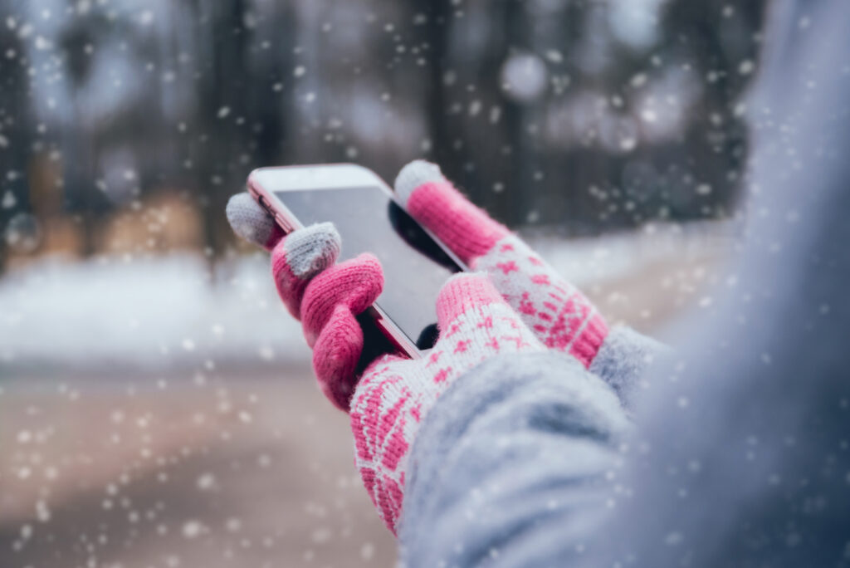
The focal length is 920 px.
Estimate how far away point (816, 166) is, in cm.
25.2
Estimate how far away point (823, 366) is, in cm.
25.3
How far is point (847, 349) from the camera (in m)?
0.251
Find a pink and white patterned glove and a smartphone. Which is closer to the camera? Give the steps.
Pink and white patterned glove: pixel (427, 380), depth: about 37.1 cm
Smartphone: pixel (368, 235), depth: about 53.2 cm
Comparison: 37.1 < 53.2
Answer: pink and white patterned glove
